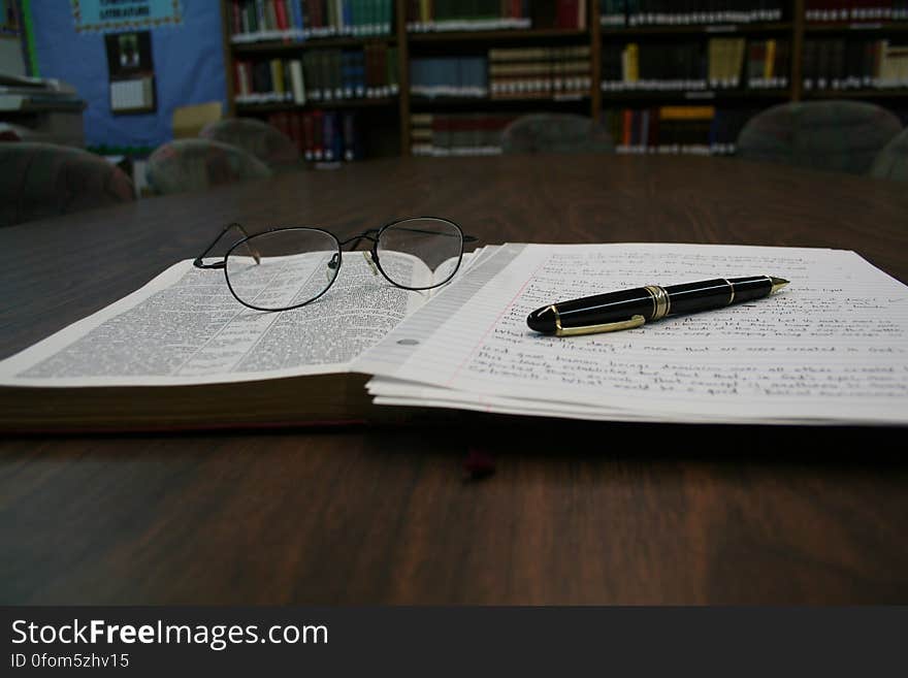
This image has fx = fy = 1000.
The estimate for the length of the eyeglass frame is 5.8 inches.
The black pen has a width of 0.5 inches.
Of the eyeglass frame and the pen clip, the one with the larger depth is the eyeglass frame.
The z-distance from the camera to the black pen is 16.4 inches.
